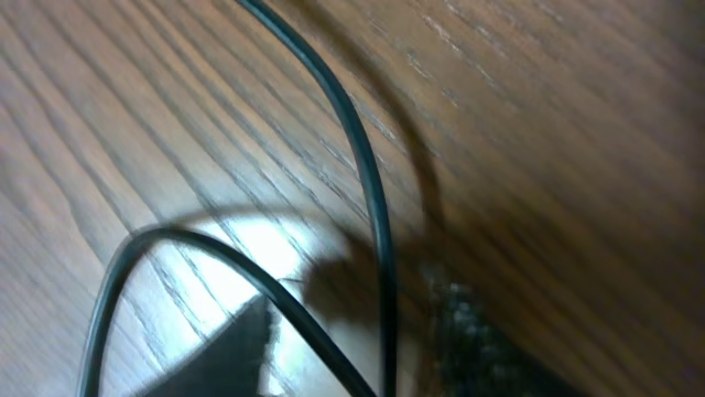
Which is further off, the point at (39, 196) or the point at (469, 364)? the point at (39, 196)
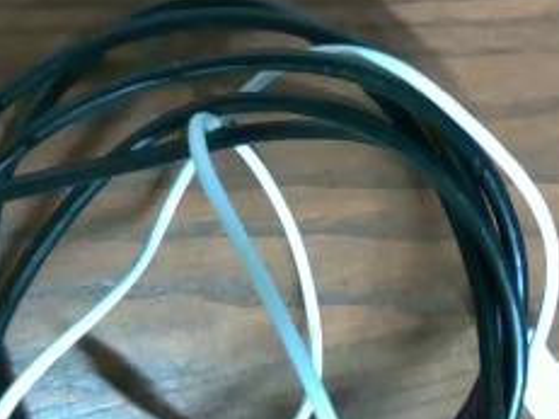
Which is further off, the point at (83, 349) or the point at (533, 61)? the point at (533, 61)
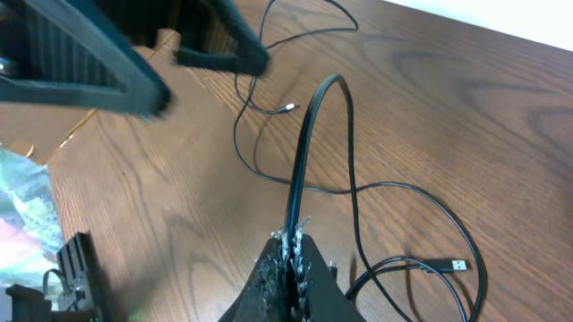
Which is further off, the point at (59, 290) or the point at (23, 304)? the point at (59, 290)
